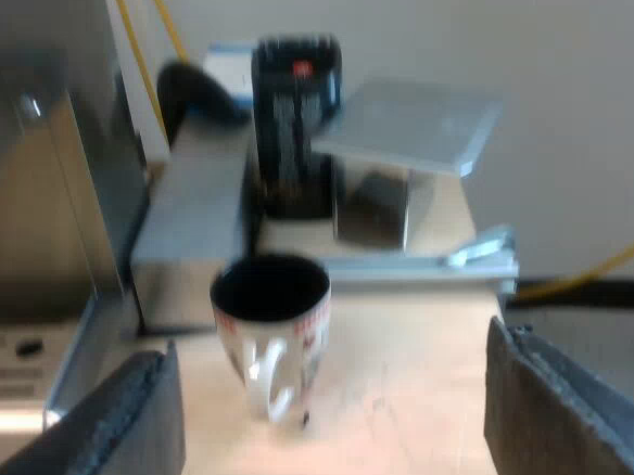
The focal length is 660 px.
dist the grey plate @ (409, 126) to the mug @ (270, 326)	25.8 centimeters
the mug @ (270, 326) vs the black box @ (295, 120) nearer	the mug
sensor-to-grey plate @ (409, 126) distance	58.8 centimeters
proximity winner point (364, 53) vs point (217, 320)	point (217, 320)
viewer distance to point (319, 289)	46.0 centimeters
farther from viewpoint point (529, 401) vs point (15, 90)	point (15, 90)
